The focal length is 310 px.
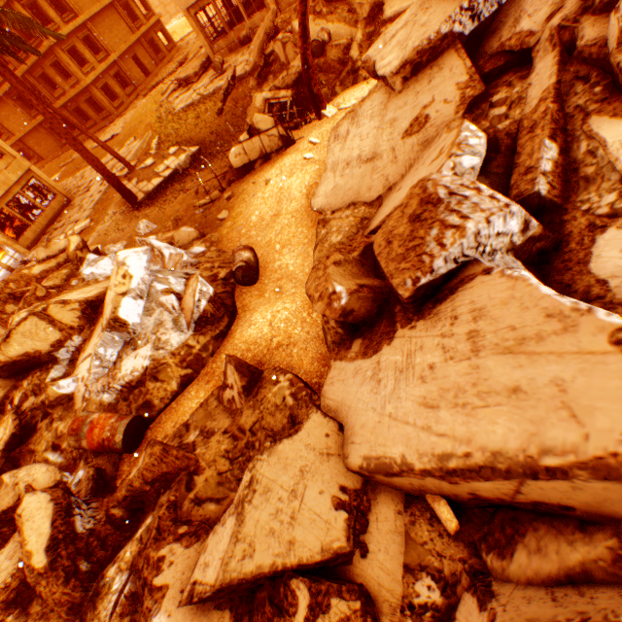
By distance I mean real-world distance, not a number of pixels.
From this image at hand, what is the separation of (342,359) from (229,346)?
228cm

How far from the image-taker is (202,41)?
19094mm

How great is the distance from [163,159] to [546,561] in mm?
17692

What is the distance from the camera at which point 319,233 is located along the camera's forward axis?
6156 mm

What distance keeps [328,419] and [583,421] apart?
2283 millimetres

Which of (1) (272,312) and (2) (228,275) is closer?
(1) (272,312)

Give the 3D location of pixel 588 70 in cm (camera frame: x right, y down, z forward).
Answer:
(334, -290, 374)

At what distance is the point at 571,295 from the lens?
3.17m

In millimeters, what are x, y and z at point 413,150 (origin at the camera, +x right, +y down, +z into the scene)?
(1732, -2717, 5254)

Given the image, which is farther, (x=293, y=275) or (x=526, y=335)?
(x=293, y=275)

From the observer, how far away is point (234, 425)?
14.3ft

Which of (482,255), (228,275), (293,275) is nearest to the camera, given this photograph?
(482,255)

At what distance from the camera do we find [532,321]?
2.10 meters

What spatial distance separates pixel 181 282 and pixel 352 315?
434cm

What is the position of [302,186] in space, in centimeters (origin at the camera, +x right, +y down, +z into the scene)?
(-19, -293, 729)

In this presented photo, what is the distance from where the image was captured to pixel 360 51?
10602 mm

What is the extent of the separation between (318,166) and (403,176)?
2.85 metres

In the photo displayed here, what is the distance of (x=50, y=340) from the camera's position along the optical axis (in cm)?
644

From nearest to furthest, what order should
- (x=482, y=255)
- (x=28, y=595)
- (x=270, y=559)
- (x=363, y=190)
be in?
(x=270, y=559) → (x=482, y=255) → (x=28, y=595) → (x=363, y=190)

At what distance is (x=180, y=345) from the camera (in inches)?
214

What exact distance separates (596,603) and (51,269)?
12856mm

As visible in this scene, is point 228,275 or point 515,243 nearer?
point 515,243

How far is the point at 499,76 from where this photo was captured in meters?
5.08
